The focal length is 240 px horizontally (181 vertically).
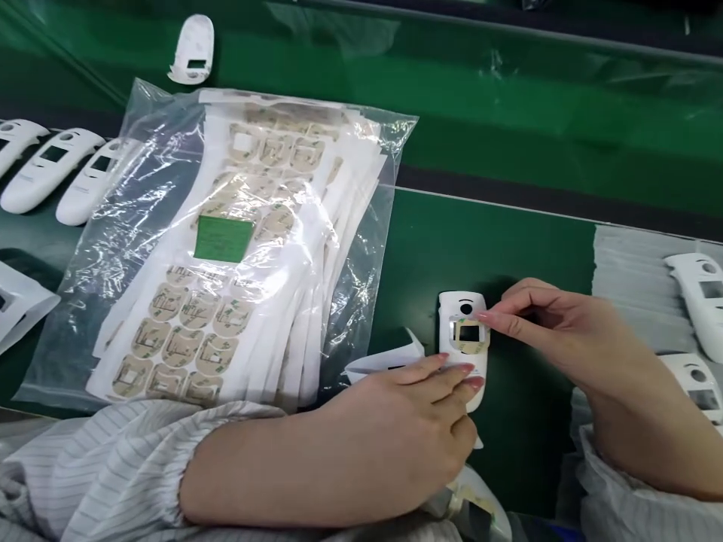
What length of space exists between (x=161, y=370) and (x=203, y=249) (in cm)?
13.9

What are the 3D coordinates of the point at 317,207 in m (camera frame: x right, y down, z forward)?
(-0.041, -0.079, 0.217)

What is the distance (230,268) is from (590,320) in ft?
0.897

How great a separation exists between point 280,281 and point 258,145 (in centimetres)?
17.6

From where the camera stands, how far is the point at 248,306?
20.2 centimetres

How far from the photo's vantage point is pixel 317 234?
0.216 m

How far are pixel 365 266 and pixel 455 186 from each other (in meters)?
0.148

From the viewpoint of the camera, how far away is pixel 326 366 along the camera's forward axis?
0.217 metres

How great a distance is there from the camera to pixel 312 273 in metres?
0.215

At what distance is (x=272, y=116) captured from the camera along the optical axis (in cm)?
21.8

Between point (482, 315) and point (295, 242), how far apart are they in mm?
177

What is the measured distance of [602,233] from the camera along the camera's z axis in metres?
0.236

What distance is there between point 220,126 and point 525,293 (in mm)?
339

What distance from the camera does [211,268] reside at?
209 millimetres

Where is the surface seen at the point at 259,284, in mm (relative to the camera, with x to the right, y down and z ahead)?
(-88, 15, 205)

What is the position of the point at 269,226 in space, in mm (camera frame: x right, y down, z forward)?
(-84, -54, 213)

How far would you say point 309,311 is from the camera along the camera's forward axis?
21.2 cm

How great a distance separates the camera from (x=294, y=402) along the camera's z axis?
20.2 centimetres
